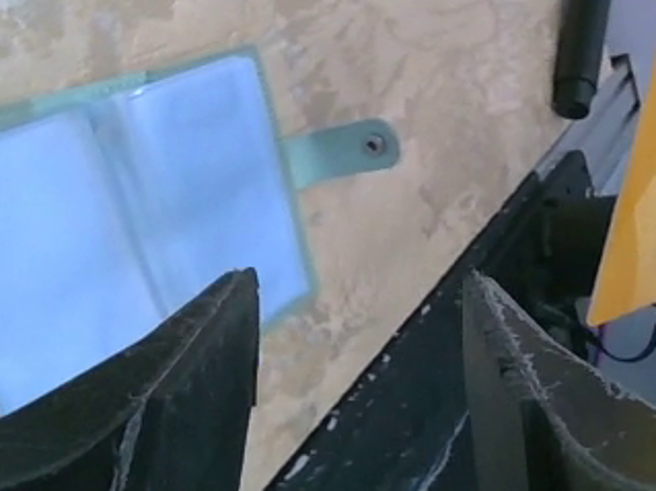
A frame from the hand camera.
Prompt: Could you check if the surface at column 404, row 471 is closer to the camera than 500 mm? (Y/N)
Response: Y.

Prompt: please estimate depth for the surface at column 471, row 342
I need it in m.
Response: 0.131

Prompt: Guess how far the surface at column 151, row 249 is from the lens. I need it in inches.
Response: 10.2

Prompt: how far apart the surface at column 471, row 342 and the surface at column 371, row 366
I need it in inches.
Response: 9.4

